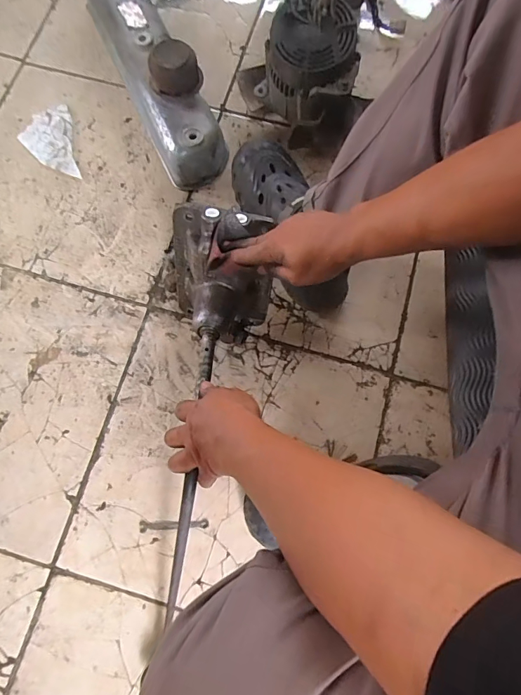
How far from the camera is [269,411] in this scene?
631 mm

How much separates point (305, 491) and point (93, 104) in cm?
81.7

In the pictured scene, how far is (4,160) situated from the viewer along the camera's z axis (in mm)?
736

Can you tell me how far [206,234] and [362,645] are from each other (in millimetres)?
420

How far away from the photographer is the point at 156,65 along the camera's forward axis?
624 millimetres

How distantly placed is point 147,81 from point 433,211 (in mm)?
572

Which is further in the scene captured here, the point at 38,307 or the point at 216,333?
the point at 38,307

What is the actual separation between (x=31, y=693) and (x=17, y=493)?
0.842 feet

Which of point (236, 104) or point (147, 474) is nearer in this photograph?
point (147, 474)

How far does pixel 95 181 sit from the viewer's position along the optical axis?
720 mm

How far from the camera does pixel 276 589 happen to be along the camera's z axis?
24.5 centimetres

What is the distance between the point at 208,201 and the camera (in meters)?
0.718

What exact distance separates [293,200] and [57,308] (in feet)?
1.351

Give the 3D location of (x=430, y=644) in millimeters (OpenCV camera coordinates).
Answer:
(68, 118, 163)

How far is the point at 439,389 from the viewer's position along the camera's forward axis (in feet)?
2.100

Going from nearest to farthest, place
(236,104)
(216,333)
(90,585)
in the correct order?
1. (216,333)
2. (90,585)
3. (236,104)

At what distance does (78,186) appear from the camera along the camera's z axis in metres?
0.719

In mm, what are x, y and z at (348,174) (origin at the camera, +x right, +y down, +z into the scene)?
(104, -204, 483)

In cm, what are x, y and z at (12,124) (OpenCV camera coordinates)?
(-45.5, -41.0, 75.5)

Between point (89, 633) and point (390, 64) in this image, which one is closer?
point (89, 633)

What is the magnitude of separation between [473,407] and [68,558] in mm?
576

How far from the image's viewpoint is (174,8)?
799 millimetres

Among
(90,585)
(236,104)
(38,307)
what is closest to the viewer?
(90,585)
